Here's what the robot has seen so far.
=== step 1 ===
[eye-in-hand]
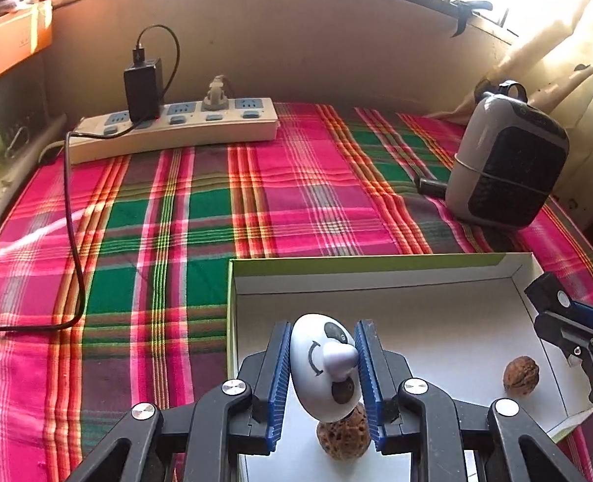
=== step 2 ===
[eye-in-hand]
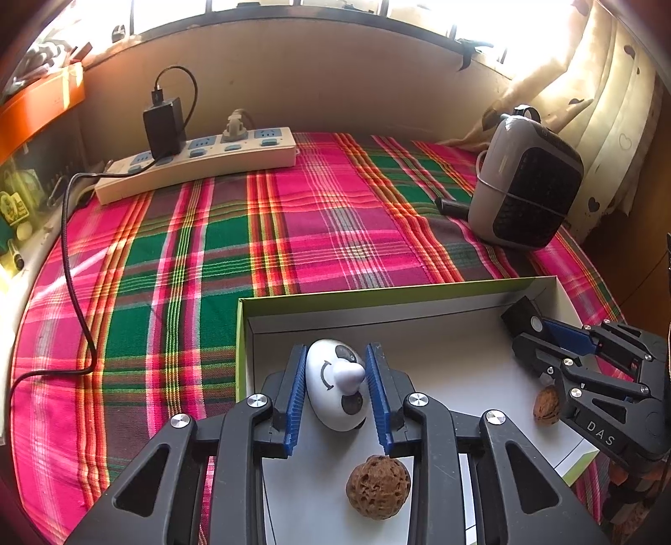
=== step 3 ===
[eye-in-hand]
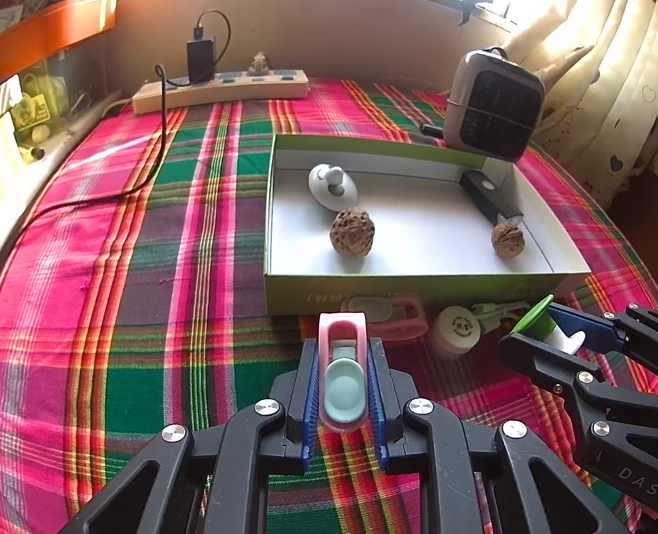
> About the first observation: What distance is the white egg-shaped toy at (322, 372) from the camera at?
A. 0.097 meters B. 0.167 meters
A
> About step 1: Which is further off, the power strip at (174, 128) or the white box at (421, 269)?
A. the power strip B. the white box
A
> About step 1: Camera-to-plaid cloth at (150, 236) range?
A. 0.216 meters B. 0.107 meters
A
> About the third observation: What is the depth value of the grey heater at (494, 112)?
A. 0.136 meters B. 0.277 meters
B
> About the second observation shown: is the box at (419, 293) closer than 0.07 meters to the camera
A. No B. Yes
A
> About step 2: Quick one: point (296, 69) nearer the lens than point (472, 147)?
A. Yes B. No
A
